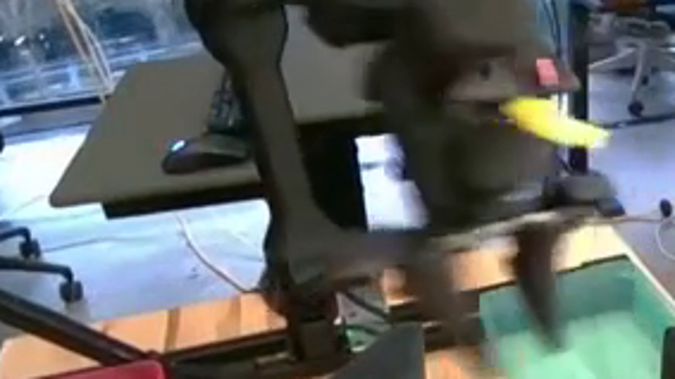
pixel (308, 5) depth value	0.521 m
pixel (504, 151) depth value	0.407 m
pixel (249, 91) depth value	0.721 m
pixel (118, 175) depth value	1.231 m
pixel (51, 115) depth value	3.599 m
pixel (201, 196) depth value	1.191 m
